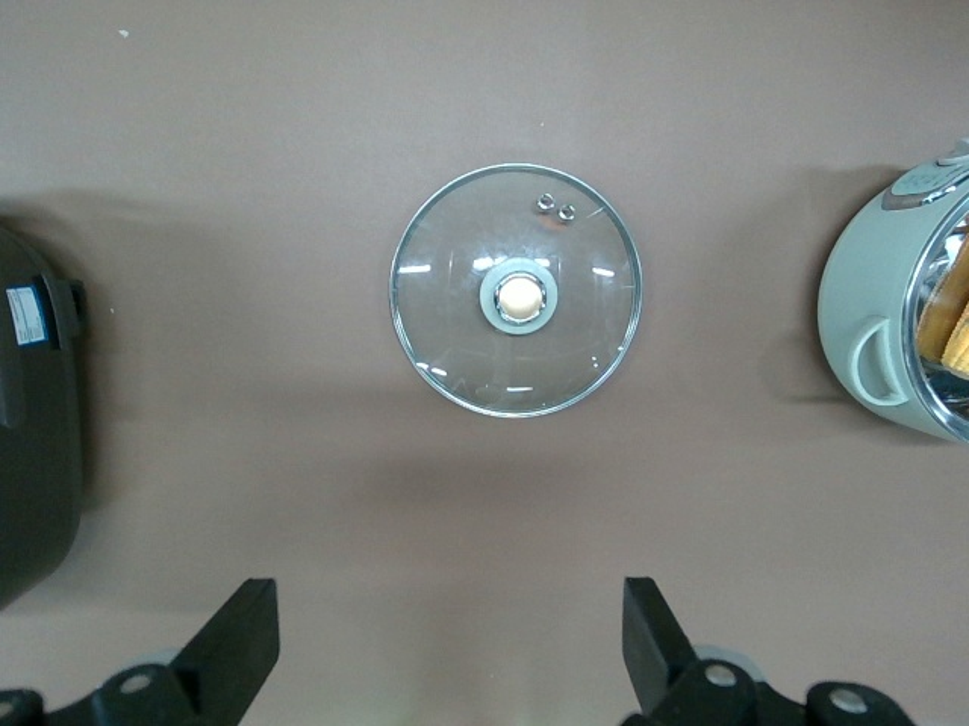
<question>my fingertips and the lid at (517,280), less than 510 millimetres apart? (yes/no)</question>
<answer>yes</answer>
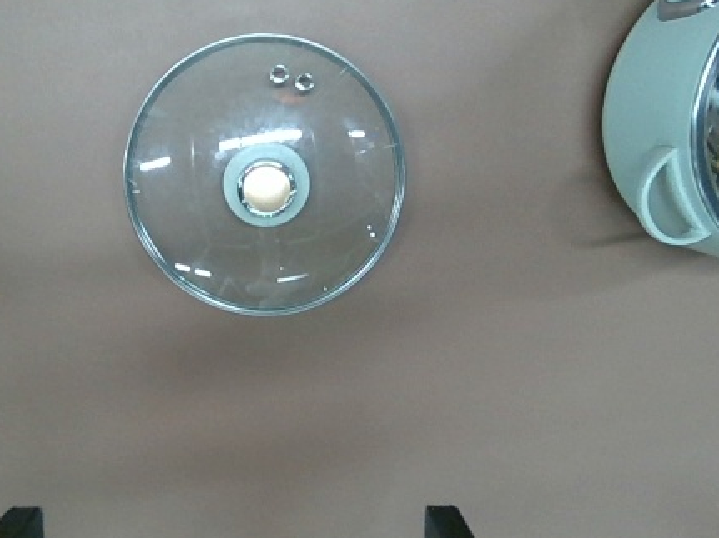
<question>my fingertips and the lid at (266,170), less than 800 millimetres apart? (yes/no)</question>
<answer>yes</answer>
